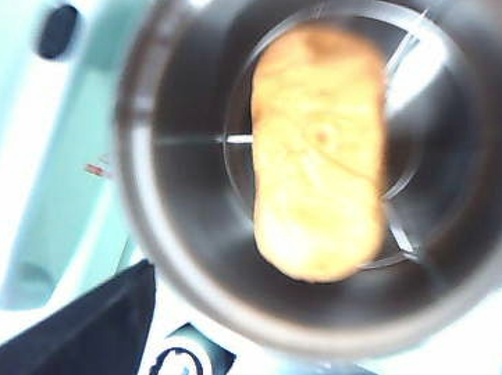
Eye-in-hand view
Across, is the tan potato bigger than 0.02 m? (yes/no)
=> Yes
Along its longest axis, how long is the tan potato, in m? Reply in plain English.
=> Lengthwise, the tan potato comes in at around 0.091 m.
